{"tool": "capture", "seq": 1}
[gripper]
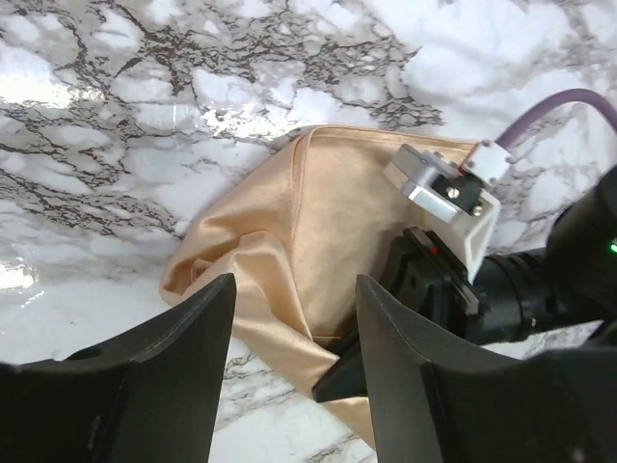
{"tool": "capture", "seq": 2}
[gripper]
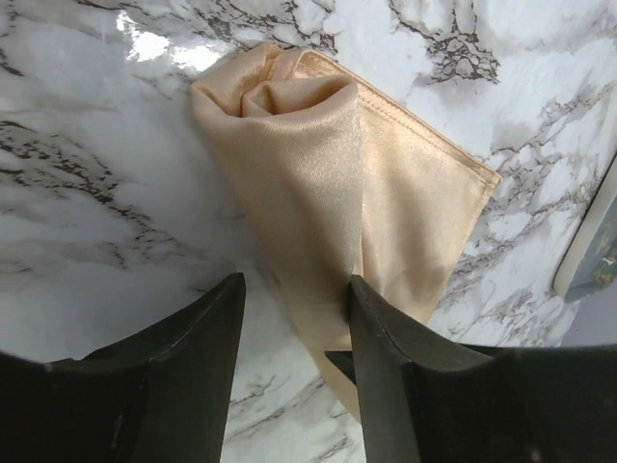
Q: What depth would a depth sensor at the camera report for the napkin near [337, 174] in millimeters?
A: 128
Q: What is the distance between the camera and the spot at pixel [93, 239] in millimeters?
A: 113
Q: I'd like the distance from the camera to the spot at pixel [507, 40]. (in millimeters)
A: 204
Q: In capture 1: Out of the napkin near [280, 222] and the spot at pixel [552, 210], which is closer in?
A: napkin near [280, 222]
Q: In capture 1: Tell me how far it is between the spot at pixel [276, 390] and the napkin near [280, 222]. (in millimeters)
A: 124
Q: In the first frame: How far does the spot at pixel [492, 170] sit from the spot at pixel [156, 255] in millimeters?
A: 185
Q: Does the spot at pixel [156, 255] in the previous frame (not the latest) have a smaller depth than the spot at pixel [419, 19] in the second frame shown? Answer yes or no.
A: no
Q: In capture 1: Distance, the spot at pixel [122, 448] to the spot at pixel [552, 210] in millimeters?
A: 438
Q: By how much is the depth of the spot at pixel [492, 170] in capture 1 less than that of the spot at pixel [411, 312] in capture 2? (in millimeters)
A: 58
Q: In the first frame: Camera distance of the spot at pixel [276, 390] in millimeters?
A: 269
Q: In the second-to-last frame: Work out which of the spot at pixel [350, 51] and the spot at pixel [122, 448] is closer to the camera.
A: spot at pixel [122, 448]
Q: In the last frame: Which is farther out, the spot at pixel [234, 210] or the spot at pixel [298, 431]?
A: spot at pixel [298, 431]
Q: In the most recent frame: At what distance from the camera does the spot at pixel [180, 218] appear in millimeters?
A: 128
